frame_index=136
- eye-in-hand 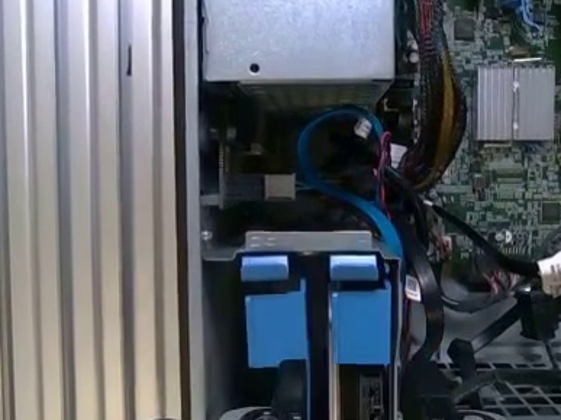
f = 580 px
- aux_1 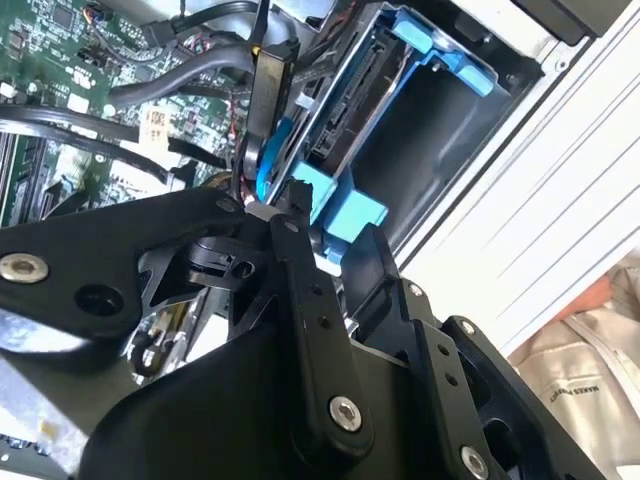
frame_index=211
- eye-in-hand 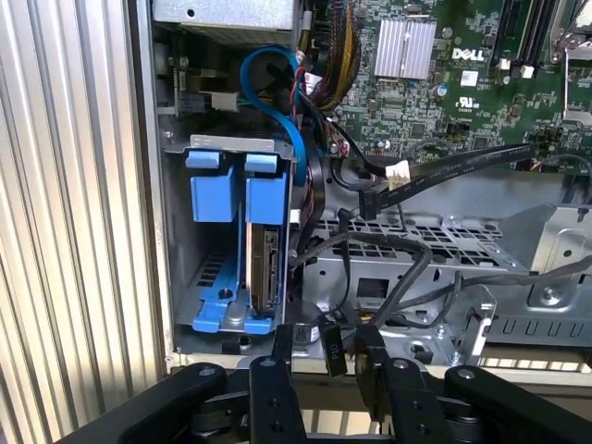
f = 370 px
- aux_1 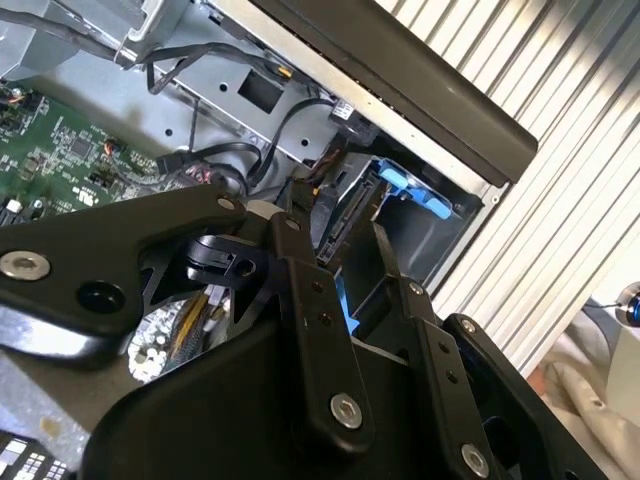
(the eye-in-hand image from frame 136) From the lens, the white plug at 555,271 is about 0.207 m away.
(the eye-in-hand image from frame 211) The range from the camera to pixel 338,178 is 0.334 m.
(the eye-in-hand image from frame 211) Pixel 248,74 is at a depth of 0.242 m.
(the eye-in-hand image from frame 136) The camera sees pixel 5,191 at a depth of 0.363 m.
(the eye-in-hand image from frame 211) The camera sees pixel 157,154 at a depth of 0.185 m.
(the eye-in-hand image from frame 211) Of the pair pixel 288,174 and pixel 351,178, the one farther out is pixel 351,178.
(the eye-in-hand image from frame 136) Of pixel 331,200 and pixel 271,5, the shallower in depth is pixel 271,5.
